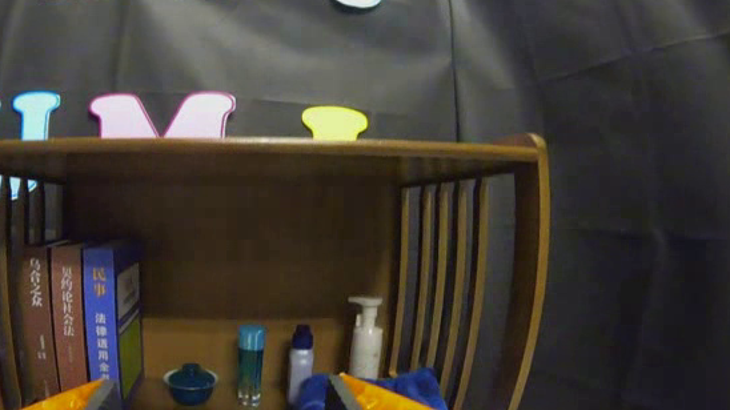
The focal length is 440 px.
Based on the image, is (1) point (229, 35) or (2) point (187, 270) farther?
(1) point (229, 35)

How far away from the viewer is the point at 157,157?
338mm

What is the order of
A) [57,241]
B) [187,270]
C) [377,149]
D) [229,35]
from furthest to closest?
[229,35] > [187,270] > [57,241] > [377,149]

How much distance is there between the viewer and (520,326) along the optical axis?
0.389 metres

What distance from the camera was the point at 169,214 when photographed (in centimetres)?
62.3

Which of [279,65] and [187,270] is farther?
[279,65]

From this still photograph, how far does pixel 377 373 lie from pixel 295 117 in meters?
0.756

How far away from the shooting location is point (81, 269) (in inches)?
16.76

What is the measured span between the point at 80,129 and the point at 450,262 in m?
0.891

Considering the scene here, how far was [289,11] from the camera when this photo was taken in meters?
1.151

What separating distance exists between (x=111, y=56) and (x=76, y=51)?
0.101 meters

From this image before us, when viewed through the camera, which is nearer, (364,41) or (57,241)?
(57,241)

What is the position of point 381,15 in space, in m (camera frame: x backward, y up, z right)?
(-1.278, 0.682, 0.093)

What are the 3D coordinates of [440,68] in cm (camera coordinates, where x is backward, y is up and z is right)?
(-131.9, 48.3, 26.3)

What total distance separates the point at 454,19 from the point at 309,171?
1.221m

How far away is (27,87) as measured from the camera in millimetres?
814

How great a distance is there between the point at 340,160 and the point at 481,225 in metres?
0.206

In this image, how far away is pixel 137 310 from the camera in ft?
1.855

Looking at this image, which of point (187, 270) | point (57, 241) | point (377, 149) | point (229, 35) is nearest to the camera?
point (377, 149)

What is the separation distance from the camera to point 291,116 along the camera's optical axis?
1090mm

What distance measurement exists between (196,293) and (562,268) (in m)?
0.822

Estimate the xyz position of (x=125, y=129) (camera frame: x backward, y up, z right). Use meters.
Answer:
(-0.914, 0.213, -0.560)

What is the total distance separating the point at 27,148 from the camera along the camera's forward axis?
0.267 m
